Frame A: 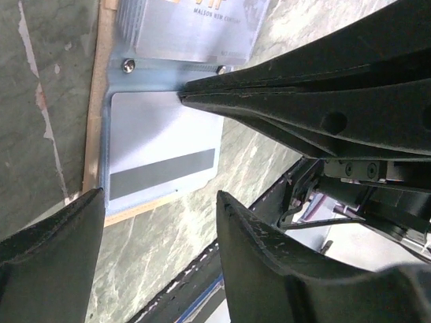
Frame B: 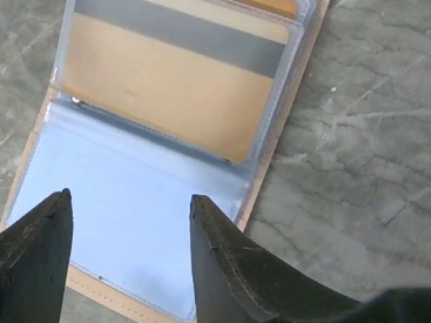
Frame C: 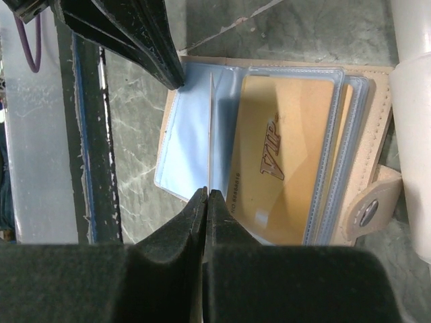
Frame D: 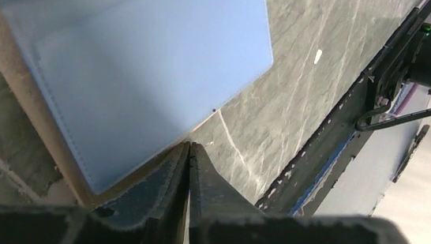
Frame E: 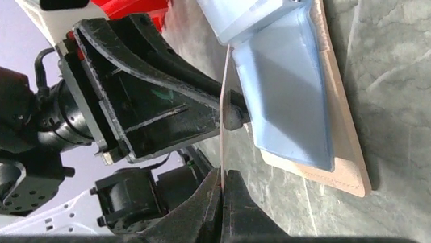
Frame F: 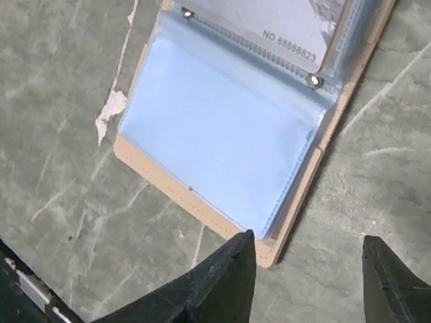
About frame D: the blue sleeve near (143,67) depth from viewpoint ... 4.1 inches
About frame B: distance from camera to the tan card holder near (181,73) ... 7.6 inches
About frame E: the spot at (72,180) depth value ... 29.8 inches
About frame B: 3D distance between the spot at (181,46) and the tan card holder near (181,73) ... 0.4 inches
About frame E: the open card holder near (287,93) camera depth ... 6.1 inches
